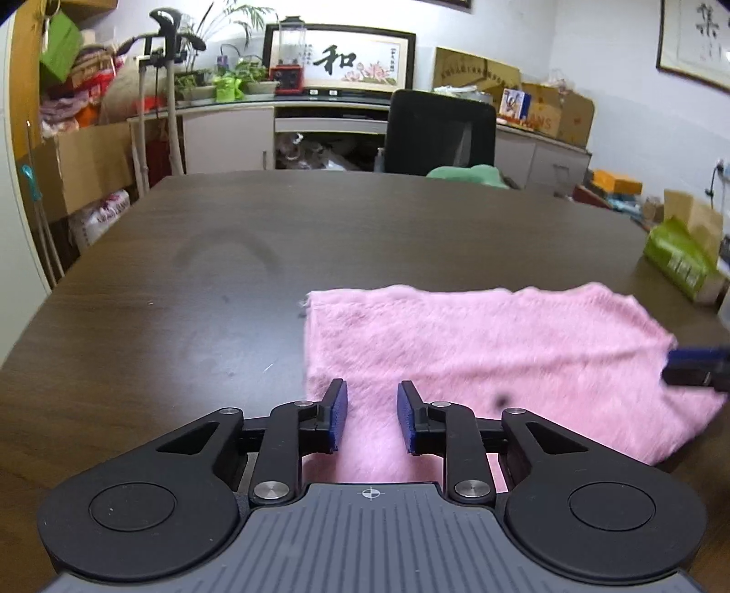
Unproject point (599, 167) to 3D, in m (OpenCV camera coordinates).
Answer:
(1.221, -0.765, 1.424)

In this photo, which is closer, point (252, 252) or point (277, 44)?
point (252, 252)

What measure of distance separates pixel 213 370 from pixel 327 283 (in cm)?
11.0

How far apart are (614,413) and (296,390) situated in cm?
18.9

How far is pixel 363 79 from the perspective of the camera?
156.3 cm

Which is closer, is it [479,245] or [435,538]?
[435,538]

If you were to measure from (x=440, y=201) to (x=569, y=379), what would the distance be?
0.315 meters

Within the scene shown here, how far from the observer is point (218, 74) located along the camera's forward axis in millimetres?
1230

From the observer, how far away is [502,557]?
0.042m

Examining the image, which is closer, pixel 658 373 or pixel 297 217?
pixel 658 373

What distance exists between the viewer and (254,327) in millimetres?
207

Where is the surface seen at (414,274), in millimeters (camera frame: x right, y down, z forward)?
(33, -28, 276)

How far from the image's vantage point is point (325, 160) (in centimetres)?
140.9

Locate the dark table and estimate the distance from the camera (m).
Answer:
[320,237], 0.313 m

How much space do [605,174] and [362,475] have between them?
5.076 feet

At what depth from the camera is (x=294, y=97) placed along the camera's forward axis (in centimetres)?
126.0

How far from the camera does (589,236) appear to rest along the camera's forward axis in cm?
43.0

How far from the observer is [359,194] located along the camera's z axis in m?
0.423
